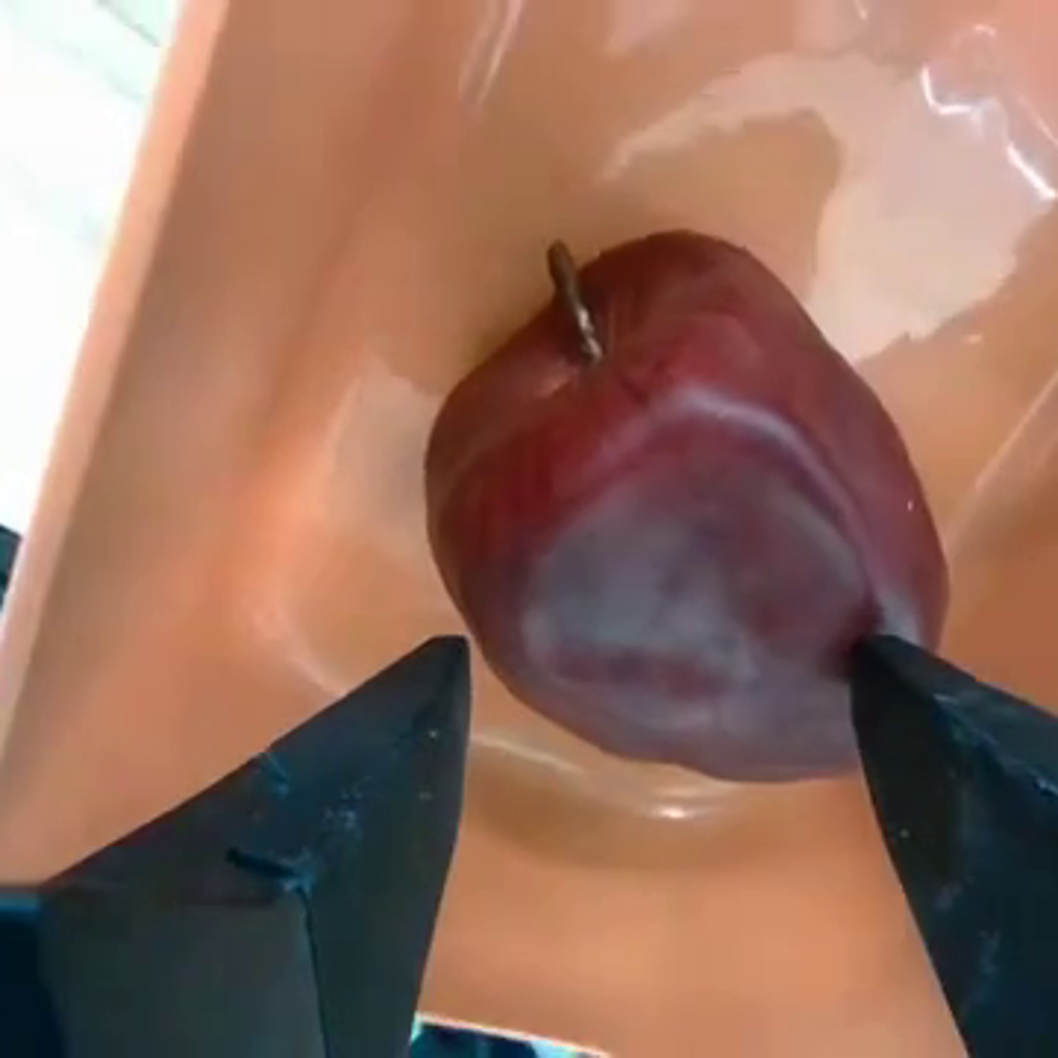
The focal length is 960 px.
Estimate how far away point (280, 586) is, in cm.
16.0
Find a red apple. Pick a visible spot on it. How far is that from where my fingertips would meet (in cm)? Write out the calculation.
Where the fingertips would meet: pixel (685, 692), depth ≈ 10.9 cm
Red apple: pixel (683, 506), depth ≈ 10.9 cm
Forward = object depth - fingertip depth = 10.9 - 10.9 = 0.0 cm
Right of the fingertips ≈ 0.0 cm
Down from the fingertips ≈ -2.1 cm
Distance = √(forward² + right² + down²) = √(0.0² + 0.0² + (-2.1)²) = 2.1 cm
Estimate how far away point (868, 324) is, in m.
0.149
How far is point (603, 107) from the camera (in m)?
0.130
